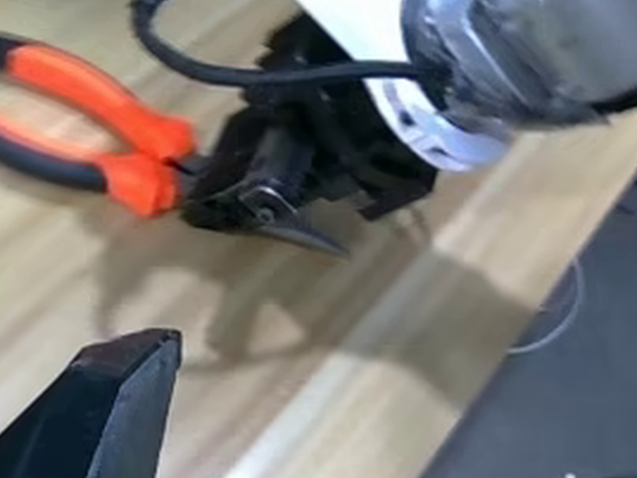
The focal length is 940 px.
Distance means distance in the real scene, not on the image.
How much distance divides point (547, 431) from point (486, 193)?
73.2 cm

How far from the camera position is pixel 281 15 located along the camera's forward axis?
0.46m

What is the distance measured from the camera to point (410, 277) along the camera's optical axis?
1.252 ft

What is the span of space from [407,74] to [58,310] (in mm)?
156

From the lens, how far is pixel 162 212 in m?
0.37

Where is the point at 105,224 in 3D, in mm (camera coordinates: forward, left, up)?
(366, 82, 4)

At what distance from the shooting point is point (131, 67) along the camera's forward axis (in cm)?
41.8

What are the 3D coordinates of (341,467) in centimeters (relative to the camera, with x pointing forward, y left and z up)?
(32.4, -0.7, -8.1)

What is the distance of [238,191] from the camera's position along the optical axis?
0.32 meters

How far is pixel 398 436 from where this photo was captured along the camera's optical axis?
13.22 inches

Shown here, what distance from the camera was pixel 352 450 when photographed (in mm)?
329

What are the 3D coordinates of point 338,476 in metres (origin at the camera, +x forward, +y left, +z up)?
(0.321, -0.006, -0.084)

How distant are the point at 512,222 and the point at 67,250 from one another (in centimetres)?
18.8

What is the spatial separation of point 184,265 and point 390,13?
0.14 metres

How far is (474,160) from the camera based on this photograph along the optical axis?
29.1 centimetres

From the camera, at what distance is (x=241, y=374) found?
0.34 m

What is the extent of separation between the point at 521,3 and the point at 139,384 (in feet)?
0.56
